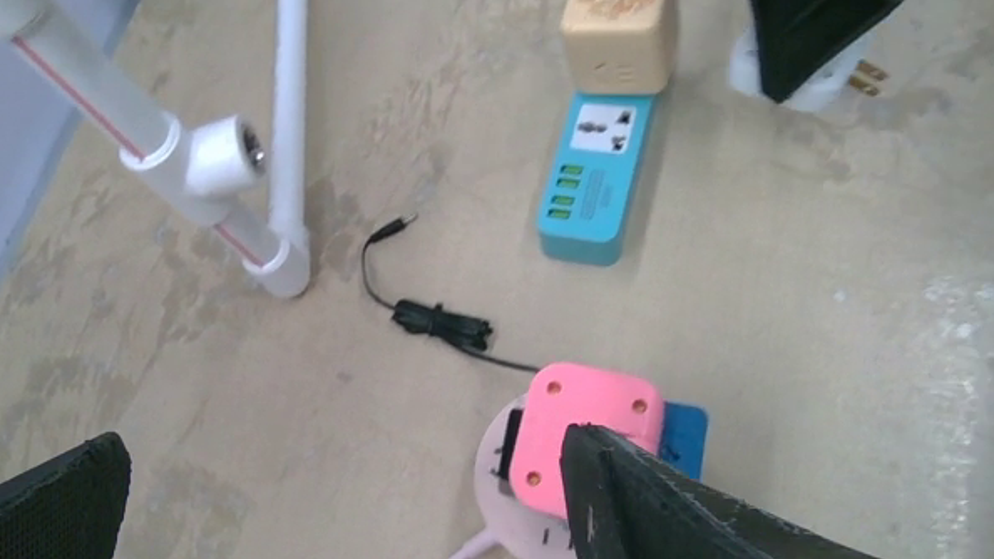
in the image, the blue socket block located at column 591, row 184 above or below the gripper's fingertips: above
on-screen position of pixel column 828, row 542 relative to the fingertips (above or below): below
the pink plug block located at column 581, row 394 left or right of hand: right
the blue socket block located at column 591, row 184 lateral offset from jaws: right 13 cm
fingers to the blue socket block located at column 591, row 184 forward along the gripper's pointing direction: 27 cm
